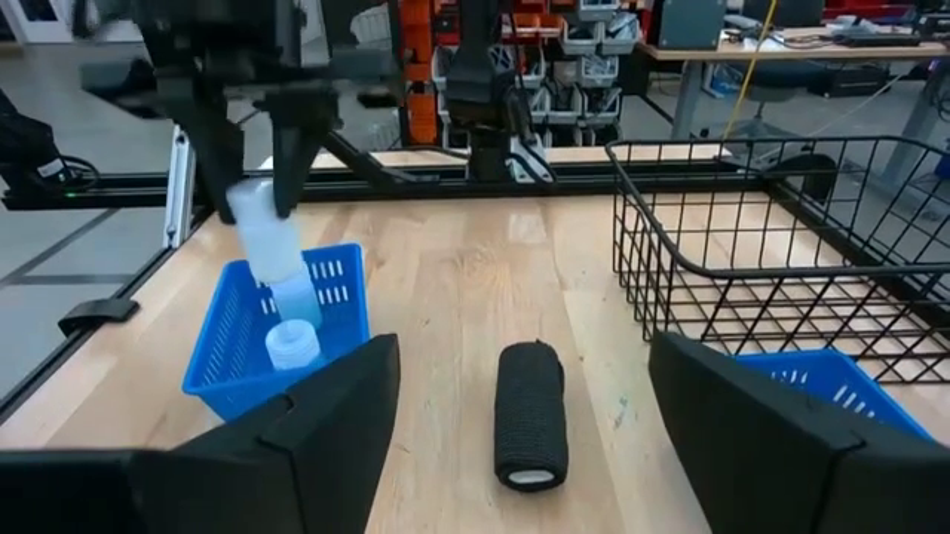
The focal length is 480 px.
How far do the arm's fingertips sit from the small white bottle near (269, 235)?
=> 23.5 centimetres.
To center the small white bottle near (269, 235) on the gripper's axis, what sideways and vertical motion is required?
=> 14.0 centimetres left, 2.9 centimetres down.
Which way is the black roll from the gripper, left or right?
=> Right.
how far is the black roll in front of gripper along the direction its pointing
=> 16.9 centimetres.
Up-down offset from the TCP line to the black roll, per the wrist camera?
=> 13.1 centimetres down.
